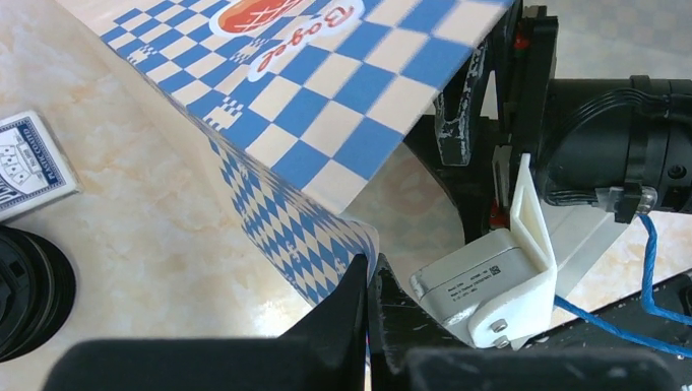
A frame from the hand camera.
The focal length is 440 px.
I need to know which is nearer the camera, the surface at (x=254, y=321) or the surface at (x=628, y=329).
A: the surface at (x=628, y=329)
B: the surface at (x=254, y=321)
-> B: the surface at (x=254, y=321)
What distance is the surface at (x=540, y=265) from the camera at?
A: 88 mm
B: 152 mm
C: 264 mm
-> B: 152 mm
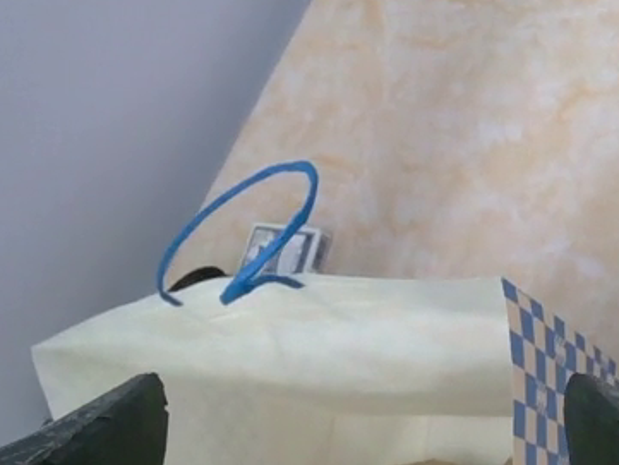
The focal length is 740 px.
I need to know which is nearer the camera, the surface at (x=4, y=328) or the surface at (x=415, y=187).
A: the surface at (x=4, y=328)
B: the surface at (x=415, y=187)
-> B: the surface at (x=415, y=187)
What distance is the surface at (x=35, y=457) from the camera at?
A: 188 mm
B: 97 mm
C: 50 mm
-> B: 97 mm
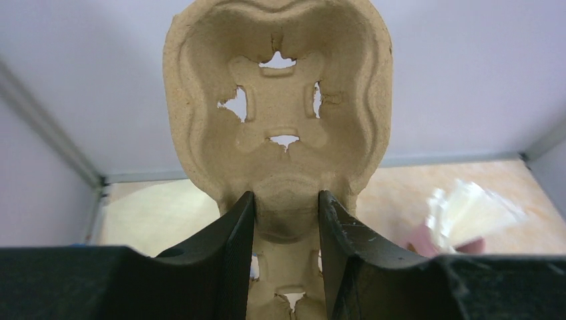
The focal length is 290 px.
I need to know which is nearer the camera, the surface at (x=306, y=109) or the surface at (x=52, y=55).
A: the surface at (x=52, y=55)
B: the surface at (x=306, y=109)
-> B: the surface at (x=306, y=109)
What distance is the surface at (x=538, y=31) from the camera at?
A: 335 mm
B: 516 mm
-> B: 516 mm
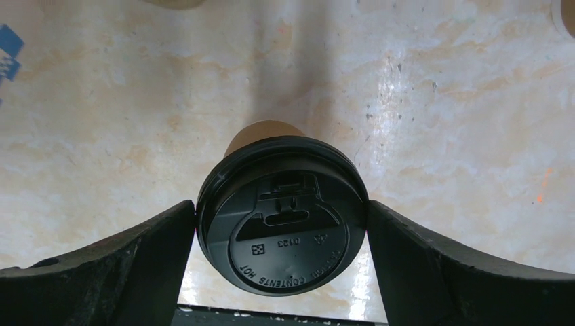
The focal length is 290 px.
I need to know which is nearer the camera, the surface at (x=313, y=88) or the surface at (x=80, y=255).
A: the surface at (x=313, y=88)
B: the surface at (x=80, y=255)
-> B: the surface at (x=80, y=255)
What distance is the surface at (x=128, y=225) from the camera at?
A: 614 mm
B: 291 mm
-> B: 291 mm
